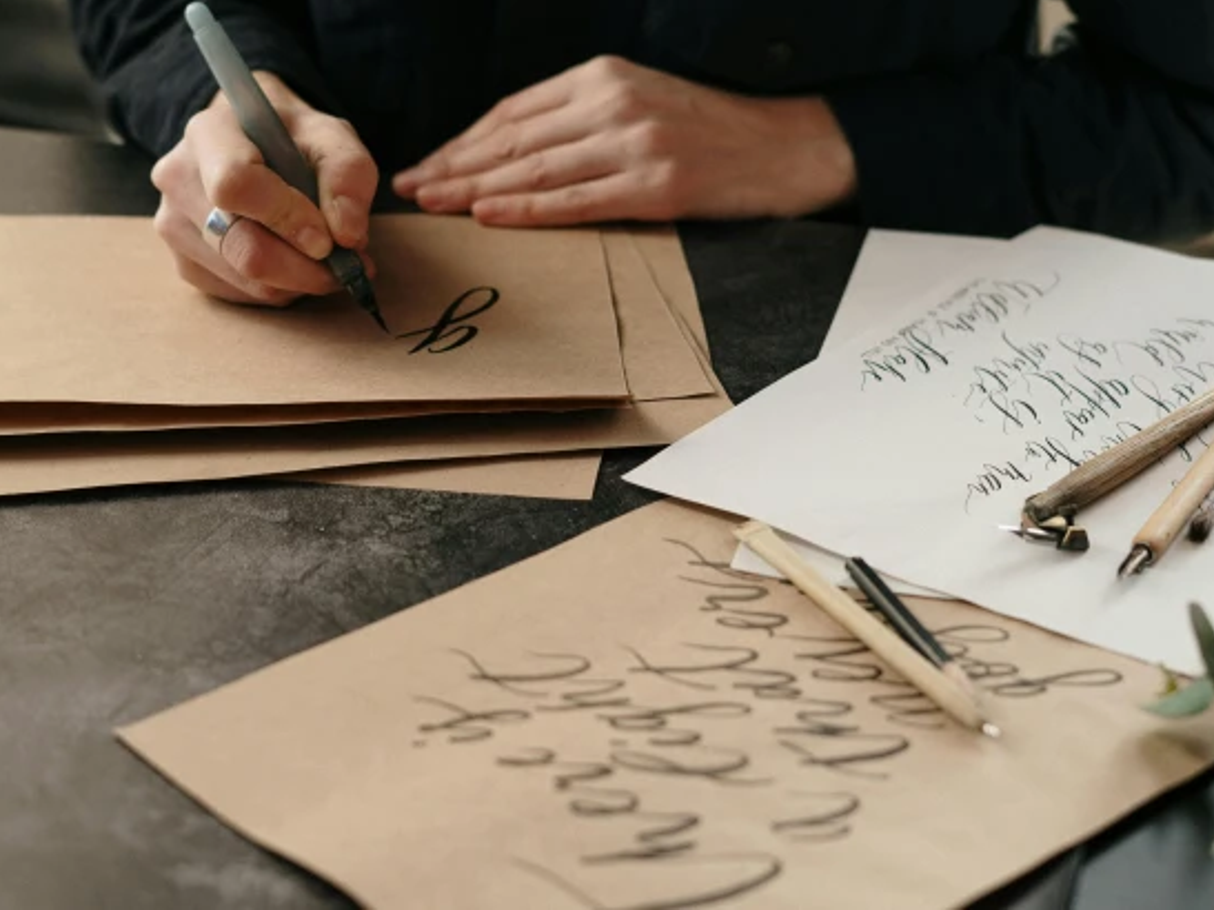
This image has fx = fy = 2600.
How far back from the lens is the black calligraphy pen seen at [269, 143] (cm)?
106.4 cm
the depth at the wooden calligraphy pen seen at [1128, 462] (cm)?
91.2 cm
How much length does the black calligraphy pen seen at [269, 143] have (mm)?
155 mm
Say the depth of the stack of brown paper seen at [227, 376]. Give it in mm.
970 mm
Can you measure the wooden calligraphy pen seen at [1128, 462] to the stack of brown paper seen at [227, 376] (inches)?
12.9 in
